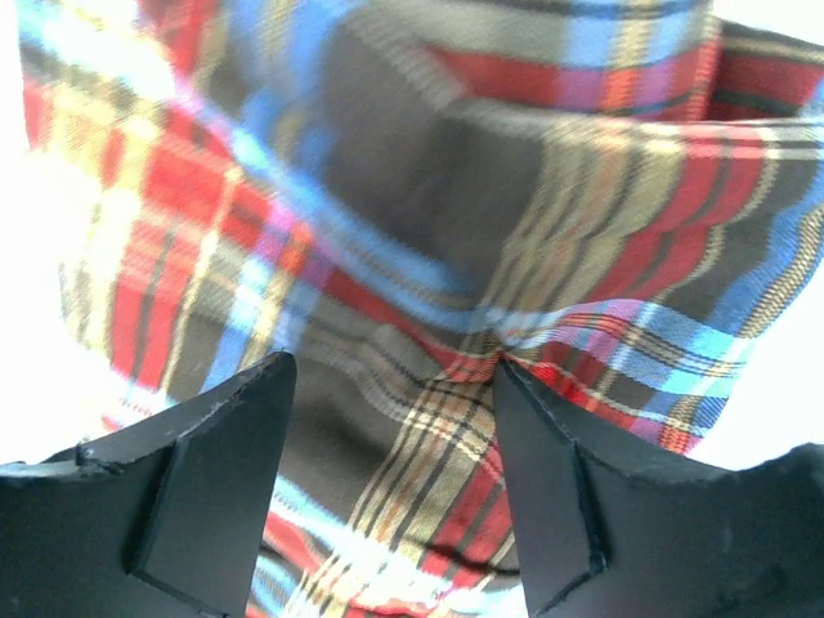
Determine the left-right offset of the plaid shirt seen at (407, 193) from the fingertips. Probably 0.5 centimeters to the right.
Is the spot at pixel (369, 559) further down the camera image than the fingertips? Yes.
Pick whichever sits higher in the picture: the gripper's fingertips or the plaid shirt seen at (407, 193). The plaid shirt seen at (407, 193) is higher in the picture.
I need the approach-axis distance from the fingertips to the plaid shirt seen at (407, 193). 1.0 centimeters from the fingertips.
